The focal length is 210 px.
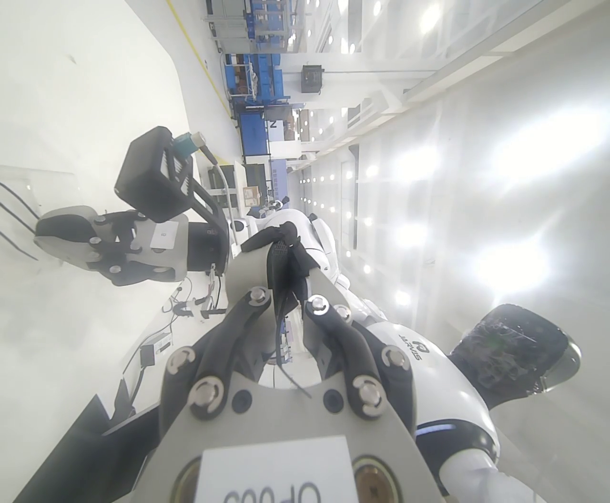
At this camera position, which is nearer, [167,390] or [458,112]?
[167,390]

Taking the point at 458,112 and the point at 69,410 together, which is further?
the point at 458,112

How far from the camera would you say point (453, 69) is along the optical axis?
3.673 meters

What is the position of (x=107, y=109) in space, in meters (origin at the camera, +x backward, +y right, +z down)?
(-0.353, -0.309, -0.233)

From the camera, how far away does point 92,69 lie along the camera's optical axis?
1.078 ft

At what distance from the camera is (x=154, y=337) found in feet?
5.029

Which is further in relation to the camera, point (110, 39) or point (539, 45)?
point (539, 45)

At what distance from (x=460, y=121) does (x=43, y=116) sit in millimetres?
5328

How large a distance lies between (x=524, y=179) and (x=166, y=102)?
4.508 meters

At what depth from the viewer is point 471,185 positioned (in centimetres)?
368.1

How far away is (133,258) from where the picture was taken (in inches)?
7.77

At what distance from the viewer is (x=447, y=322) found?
4.017 meters

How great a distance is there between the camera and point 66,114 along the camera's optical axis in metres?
0.277

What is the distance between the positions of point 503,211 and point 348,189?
3938mm

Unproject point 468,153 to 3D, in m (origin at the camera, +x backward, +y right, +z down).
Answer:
(-3.716, 3.054, -1.685)

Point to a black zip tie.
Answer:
[278, 335]

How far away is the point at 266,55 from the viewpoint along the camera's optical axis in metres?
4.488

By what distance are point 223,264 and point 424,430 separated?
0.470m
